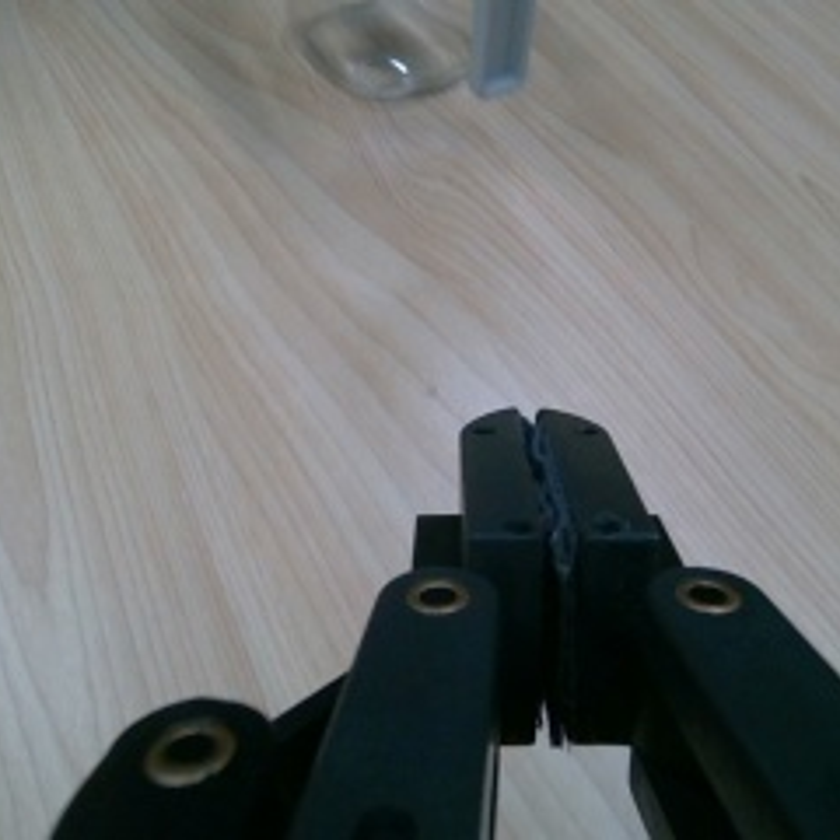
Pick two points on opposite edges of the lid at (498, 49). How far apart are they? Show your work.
Actual size ≈ 2.0 cm
Edges: (470, 49), (526, 49)
Apparent size = 526 − 470 = 56 px
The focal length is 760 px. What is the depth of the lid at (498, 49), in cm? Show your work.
Distance = focal length × actual size / apparent size = 760 × 2.0 / 56 = 27.1 cm
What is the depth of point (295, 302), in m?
0.24
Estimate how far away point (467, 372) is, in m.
0.23
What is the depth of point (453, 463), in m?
0.21
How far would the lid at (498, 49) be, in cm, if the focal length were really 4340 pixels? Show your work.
Distance = focal length × actual size / apparent size = 4340 × 2.0 / 56 = 155.0 cm
